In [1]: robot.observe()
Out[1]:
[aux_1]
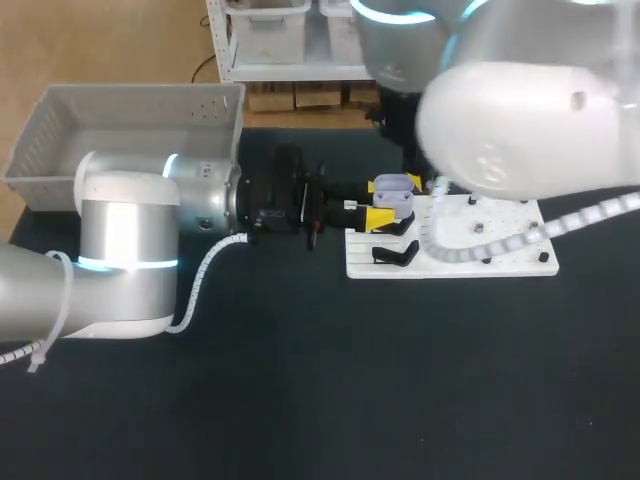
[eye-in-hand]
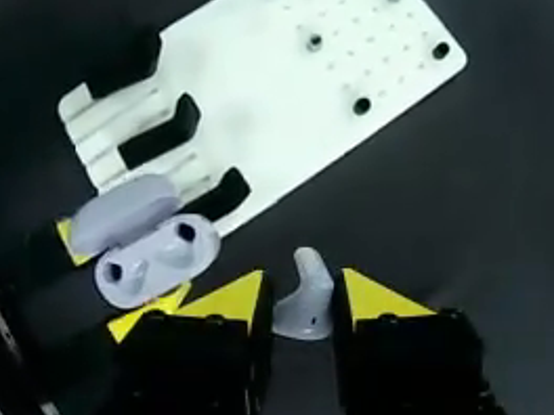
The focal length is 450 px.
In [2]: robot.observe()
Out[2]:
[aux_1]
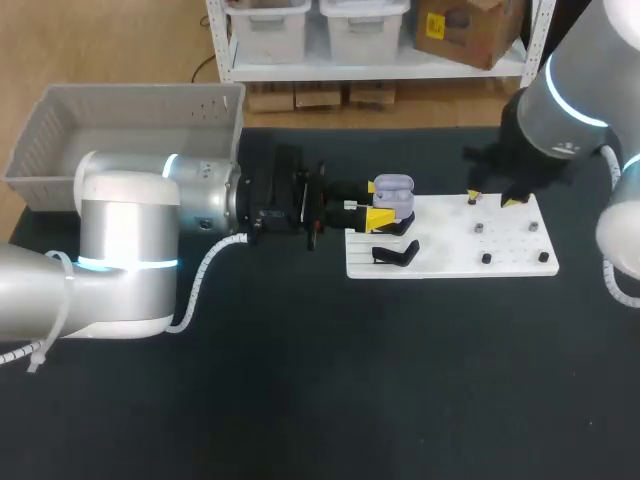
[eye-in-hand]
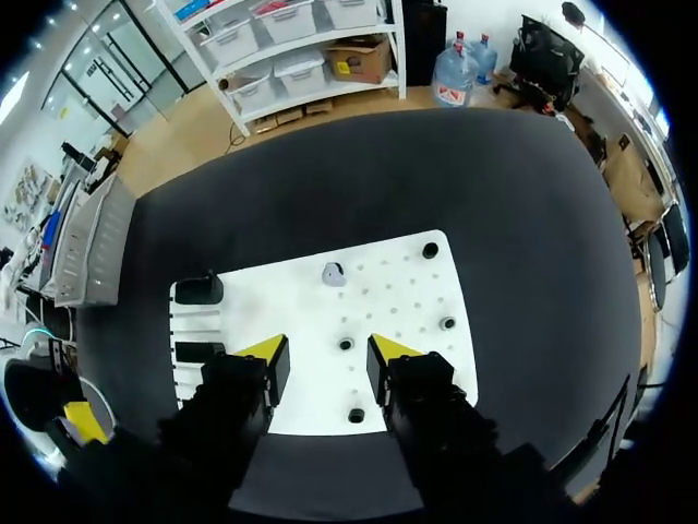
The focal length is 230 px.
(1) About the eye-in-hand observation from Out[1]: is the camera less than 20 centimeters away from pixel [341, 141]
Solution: No
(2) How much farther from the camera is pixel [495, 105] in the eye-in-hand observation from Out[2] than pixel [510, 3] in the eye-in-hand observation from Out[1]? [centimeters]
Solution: 80.9
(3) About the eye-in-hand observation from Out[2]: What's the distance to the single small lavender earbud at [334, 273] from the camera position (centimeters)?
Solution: 15.8
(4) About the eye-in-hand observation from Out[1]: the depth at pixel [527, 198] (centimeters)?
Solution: 31.7
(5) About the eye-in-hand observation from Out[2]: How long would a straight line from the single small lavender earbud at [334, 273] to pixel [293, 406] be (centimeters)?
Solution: 11.9
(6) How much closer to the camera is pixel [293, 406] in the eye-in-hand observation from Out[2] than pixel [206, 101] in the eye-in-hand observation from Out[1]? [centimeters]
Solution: 15.9
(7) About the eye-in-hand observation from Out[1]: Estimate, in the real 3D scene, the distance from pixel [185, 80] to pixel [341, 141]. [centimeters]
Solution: 12.5
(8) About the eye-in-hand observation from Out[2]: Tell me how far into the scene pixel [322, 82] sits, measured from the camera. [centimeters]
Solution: 113.8
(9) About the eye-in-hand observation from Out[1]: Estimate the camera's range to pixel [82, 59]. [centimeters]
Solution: 33.0
